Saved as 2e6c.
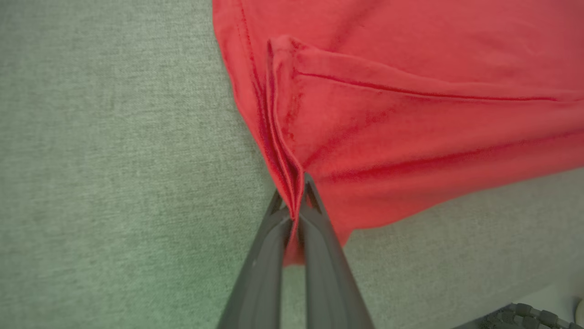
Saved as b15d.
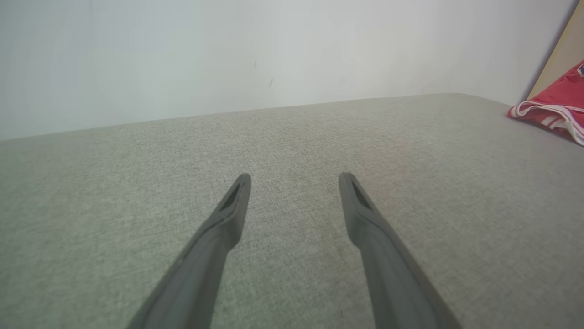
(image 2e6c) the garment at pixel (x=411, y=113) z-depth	12.8cm.
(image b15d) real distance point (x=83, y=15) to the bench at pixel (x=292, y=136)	35.3cm.
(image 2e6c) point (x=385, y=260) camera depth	11.1cm.
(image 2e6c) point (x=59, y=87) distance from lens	10.1cm.
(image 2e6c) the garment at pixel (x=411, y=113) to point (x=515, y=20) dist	13.6cm.
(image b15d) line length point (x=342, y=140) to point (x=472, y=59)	78.3cm.
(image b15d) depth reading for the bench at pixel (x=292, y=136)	20.6cm.
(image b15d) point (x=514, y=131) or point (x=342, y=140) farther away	Point (x=514, y=131).
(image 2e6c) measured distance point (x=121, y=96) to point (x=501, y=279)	22.8cm.
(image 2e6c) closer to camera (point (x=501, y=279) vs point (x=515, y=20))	Point (x=501, y=279).
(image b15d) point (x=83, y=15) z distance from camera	28.4cm.
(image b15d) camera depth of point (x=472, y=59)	67.3cm.
